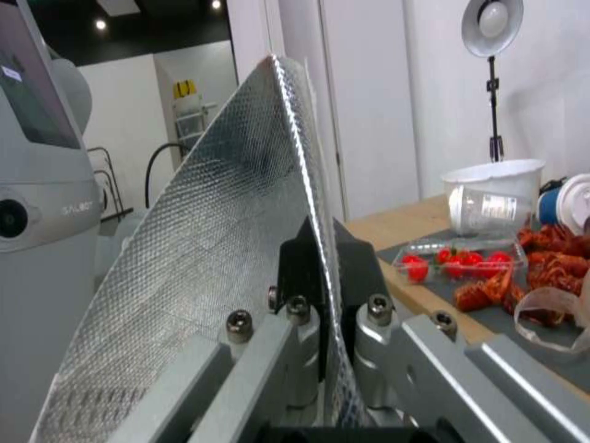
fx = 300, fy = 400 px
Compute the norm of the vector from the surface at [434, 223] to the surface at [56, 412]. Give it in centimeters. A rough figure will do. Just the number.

85

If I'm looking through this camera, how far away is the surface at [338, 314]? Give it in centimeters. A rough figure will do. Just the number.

10

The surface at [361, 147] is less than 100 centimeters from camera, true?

No.

